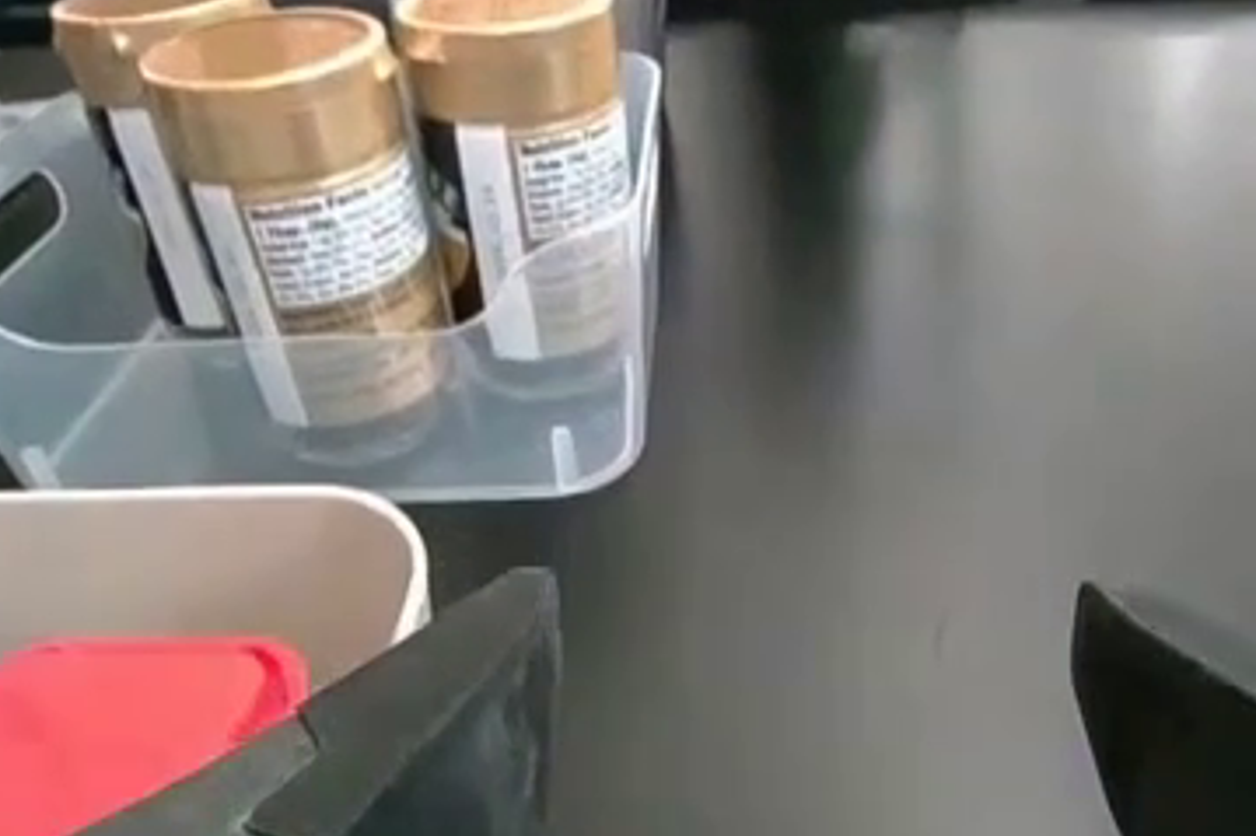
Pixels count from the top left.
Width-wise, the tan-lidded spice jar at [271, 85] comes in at 5.2 centimeters.
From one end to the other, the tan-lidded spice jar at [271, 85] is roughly 11.0 centimeters.
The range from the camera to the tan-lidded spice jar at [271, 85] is 25.8 centimeters.
